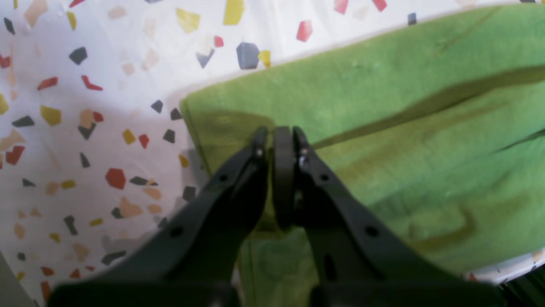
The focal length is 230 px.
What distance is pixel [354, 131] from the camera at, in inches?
5.6 inches.
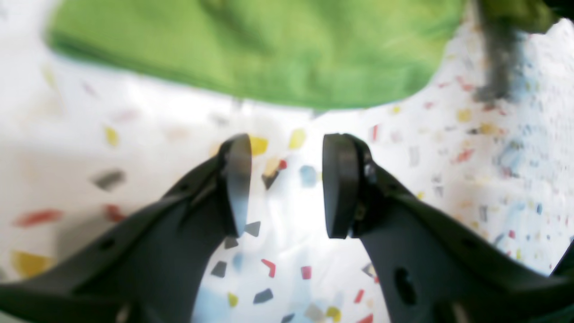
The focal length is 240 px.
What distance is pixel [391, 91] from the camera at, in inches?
6.4 inches.
